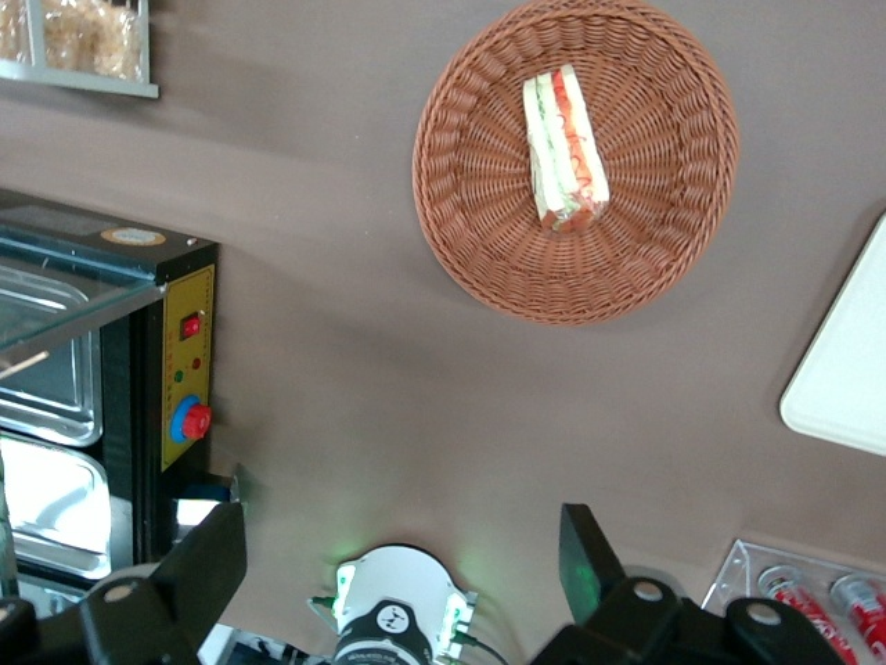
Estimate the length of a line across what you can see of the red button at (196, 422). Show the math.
Real span ~ 4.0 cm
Opposite edges: (192, 439), (201, 405)
Span in the image = sqrt((201 - 192)**2 + (439 - 405)**2) = 35 px
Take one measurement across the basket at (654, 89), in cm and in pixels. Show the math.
Real span ~ 29.0 cm
Opposite edges: (413, 162), (735, 162)
Span in the image = 735 - 413 = 322 px
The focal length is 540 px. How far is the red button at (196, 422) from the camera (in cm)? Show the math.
Distance = focal length * real span / span in the image = 540 * 4.0 / 35 = 61.7 cm
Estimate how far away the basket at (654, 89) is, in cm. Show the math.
Distance = focal length * real span / span in the image = 540 * 29.0 / 322 = 48.6 cm
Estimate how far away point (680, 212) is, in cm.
52.0
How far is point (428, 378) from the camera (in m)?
0.650
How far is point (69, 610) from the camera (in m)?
0.105
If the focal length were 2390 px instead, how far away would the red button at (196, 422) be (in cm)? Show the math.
Distance = focal length * real span / span in the image = 2390 * 4.0 / 35 = 273.1 cm
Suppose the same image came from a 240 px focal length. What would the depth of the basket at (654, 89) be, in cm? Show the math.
Distance = focal length * real span / span in the image = 240 * 29.0 / 322 = 21.6 cm
